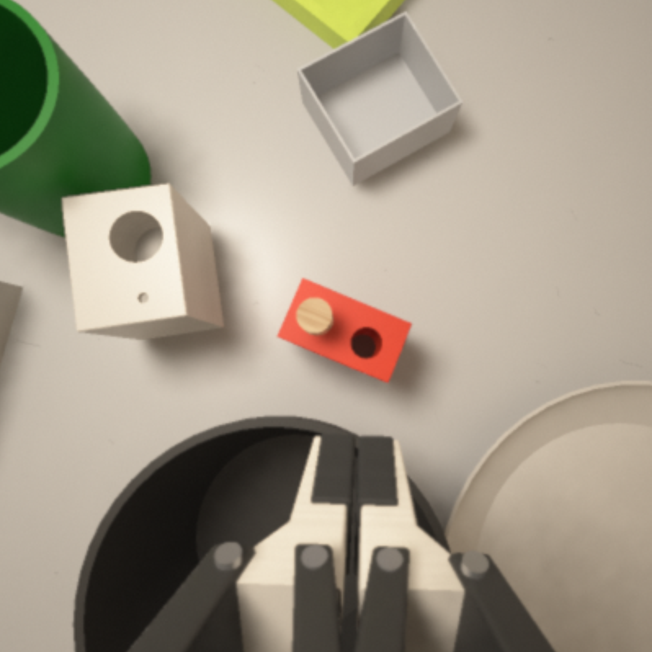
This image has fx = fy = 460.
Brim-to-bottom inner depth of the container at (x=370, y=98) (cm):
3.3
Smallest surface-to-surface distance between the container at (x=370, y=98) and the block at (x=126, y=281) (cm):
9.2
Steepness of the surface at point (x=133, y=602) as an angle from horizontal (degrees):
81
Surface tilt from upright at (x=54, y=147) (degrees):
0
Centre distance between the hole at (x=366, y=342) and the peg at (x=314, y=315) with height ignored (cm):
2.8
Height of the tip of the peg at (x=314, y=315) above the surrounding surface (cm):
1.9
